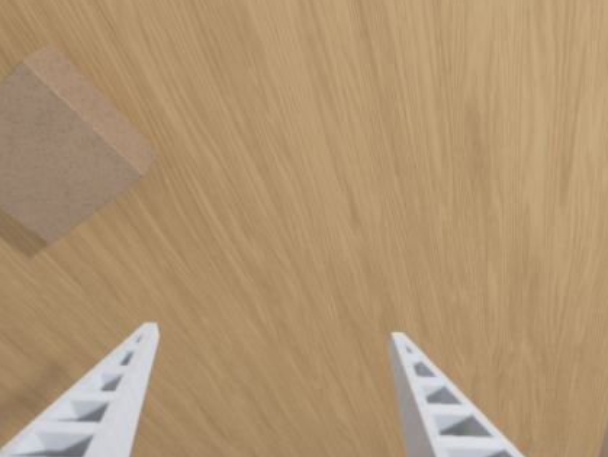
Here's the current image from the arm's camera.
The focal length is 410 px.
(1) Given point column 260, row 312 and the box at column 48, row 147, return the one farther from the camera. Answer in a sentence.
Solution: Point column 260, row 312 is further.
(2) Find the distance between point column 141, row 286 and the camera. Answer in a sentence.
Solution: The camera is 0.375 meters from point column 141, row 286.
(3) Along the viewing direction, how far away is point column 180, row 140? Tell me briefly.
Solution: Depth: 0.286 meters.
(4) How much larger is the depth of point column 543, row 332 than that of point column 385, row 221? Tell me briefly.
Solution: 0.084 meters farther.
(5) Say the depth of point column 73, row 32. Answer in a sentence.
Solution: It's about 0.242 meters away.
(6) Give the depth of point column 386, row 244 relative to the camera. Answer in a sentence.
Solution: It's roughly 0.346 meters from the lens.
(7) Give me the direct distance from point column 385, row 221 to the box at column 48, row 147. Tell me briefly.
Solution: Just about 0.244 meters.
